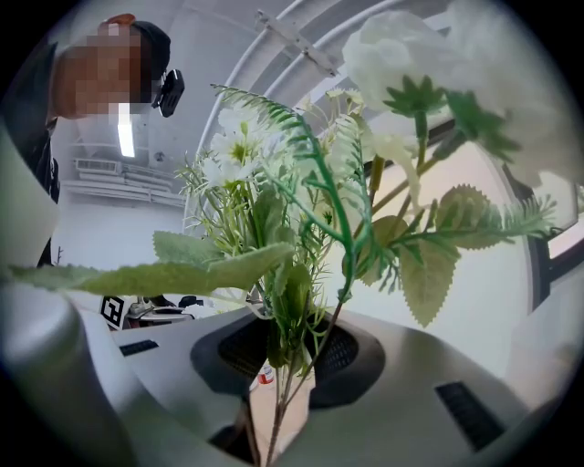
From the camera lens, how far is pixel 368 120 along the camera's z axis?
463mm

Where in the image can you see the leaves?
[301,210]

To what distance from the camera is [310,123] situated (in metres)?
0.638
